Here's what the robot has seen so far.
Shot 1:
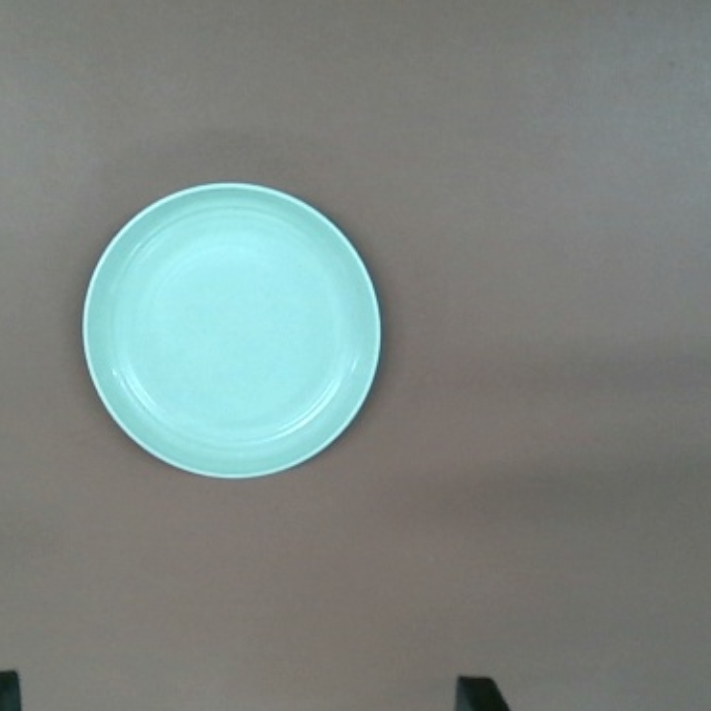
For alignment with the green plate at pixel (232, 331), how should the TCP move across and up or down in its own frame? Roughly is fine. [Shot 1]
left: 0.03 m, up: 0.08 m
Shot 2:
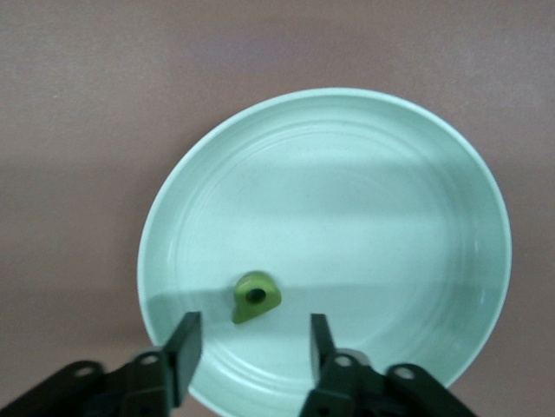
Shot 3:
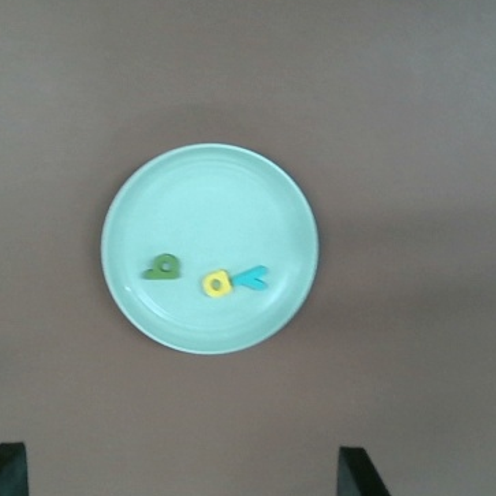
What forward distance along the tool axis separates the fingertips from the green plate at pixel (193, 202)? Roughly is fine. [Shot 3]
0.35 m
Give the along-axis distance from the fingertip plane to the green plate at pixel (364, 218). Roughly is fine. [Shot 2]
0.03 m
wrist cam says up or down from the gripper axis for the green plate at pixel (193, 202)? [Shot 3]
up
